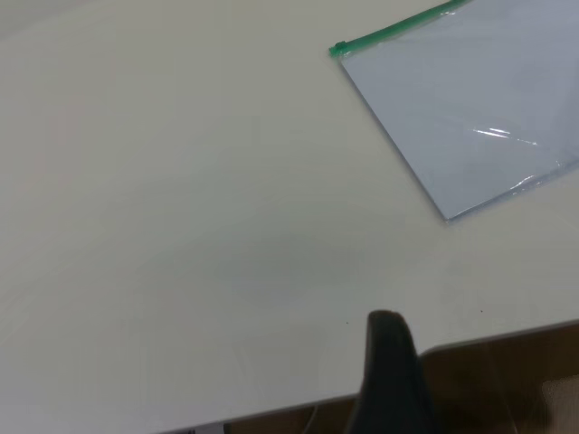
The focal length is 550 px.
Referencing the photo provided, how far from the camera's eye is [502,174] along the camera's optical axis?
527 mm

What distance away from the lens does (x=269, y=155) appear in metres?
0.551

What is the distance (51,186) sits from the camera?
54.8 centimetres

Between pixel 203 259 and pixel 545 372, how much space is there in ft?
2.951

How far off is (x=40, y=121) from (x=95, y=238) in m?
0.155

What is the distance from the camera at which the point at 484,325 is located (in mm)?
470

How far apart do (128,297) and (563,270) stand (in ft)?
1.252

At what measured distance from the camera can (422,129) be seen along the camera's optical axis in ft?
1.811

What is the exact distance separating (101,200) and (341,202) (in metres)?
0.231

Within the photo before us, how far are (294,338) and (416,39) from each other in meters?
0.348

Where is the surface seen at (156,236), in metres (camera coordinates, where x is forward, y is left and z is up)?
(0.520, 0.131, -0.012)

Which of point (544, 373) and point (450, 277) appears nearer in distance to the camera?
point (450, 277)

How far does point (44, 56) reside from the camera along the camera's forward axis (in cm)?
61.9

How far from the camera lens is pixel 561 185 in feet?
1.705

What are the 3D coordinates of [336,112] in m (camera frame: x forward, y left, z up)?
(0.568, -0.041, 0.114)

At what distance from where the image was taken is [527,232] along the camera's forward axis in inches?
19.76

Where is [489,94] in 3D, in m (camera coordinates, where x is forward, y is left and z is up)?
(0.565, -0.196, 0.131)

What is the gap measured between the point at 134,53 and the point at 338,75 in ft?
0.742

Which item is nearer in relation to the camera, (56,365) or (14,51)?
(56,365)

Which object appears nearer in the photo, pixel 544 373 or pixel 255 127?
pixel 255 127

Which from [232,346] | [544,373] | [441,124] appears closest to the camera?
[232,346]

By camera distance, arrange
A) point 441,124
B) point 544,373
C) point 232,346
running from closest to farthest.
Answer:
point 232,346
point 441,124
point 544,373

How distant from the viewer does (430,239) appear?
1.655 feet
